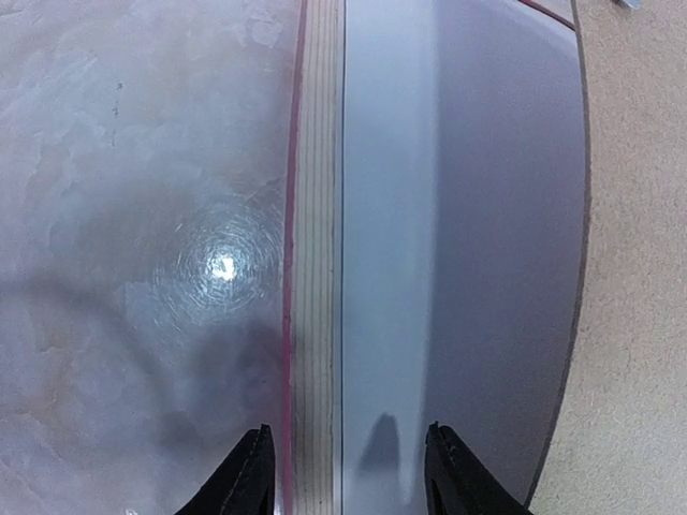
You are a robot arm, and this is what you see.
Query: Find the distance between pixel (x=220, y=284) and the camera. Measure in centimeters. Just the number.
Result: 13.1
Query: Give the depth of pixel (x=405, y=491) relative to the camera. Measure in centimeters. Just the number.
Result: 12.5
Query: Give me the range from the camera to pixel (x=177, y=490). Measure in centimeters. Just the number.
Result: 11.3
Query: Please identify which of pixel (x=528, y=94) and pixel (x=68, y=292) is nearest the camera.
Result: pixel (x=68, y=292)
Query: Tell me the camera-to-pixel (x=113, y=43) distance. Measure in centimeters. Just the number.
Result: 13.1
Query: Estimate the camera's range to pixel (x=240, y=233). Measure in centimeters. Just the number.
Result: 13.7
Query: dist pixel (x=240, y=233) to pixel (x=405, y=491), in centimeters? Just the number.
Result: 11.7
